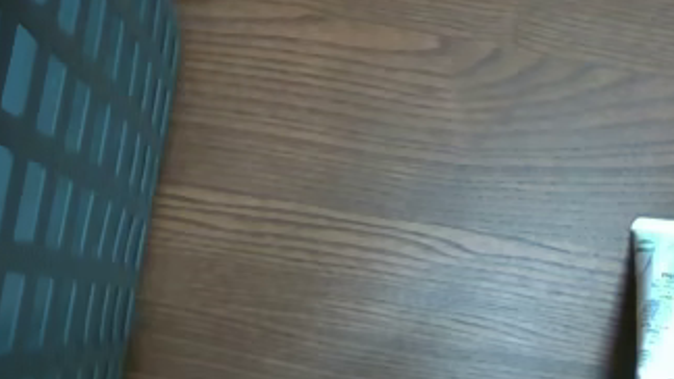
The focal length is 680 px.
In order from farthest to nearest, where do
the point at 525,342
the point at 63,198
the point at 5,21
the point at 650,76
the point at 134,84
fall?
the point at 650,76 > the point at 525,342 > the point at 134,84 > the point at 63,198 > the point at 5,21

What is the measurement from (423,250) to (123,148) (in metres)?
0.178

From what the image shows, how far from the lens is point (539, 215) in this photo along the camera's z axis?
0.409 metres

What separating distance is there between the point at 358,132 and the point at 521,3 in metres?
0.137

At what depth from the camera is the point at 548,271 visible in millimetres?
402

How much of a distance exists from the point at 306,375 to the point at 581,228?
19.1 cm

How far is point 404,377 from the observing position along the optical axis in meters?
0.396

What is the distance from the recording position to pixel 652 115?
417 mm

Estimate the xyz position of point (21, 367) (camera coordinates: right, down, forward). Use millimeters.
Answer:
(-105, 61, 245)

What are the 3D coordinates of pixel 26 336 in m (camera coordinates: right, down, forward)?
(-0.104, 0.050, 0.246)

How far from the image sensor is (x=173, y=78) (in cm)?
40.9

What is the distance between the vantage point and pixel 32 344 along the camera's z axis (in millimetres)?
251

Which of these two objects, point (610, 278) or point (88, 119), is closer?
point (88, 119)

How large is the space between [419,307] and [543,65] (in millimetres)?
175

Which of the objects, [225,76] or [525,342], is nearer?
[525,342]

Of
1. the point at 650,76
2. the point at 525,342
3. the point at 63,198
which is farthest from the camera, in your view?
the point at 650,76

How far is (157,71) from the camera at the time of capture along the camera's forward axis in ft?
1.208

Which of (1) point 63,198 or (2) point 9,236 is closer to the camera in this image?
(2) point 9,236

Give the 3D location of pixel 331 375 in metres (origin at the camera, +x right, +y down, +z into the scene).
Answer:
(-0.002, 0.110, 0.400)

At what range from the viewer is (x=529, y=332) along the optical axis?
15.56 inches

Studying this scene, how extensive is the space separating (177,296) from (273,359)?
6.7 cm

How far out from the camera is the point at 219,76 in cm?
44.0

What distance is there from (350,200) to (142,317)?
13.9 centimetres
